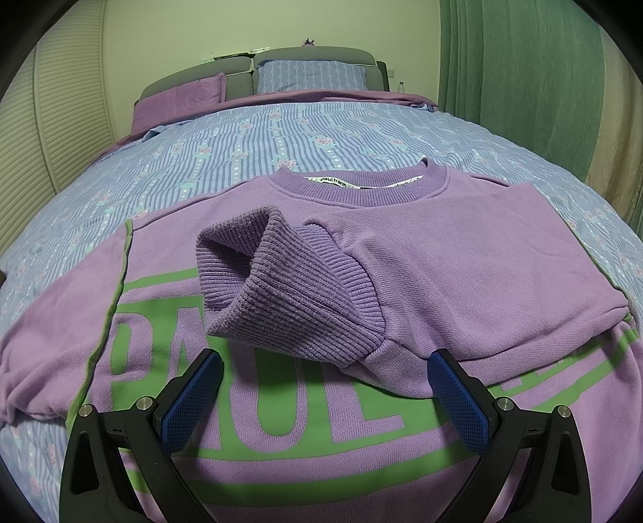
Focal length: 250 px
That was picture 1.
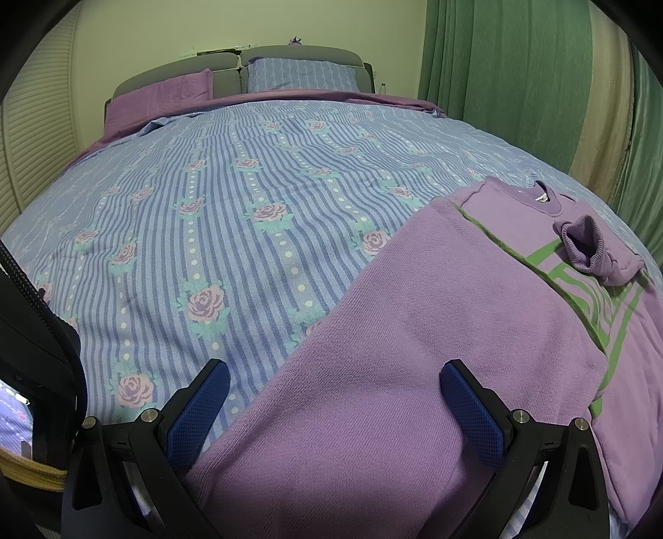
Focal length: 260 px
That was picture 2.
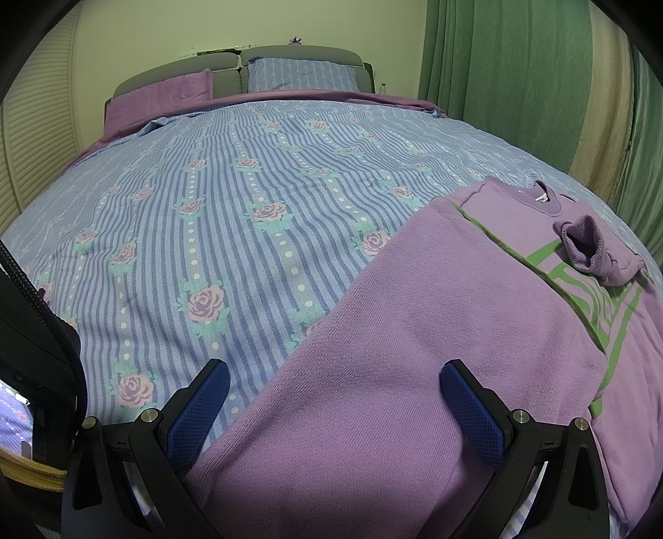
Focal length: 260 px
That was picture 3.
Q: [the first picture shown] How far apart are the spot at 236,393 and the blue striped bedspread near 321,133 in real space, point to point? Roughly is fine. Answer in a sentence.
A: Taking depth into account, the spot at 236,393 and the blue striped bedspread near 321,133 are 343 mm apart.
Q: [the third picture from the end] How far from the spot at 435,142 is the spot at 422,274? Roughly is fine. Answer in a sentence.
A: The straight-line distance between the spot at 422,274 and the spot at 435,142 is 312 mm.
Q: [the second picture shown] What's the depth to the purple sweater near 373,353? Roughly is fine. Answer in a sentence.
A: The purple sweater near 373,353 appears at a camera distance of 89 mm.
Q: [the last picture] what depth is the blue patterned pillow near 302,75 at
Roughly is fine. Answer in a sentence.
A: The range from the camera to the blue patterned pillow near 302,75 is 1127 mm.
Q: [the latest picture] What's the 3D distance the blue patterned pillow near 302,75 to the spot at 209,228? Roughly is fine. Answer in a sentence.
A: Measured point to point, the blue patterned pillow near 302,75 and the spot at 209,228 are 1561 mm apart.
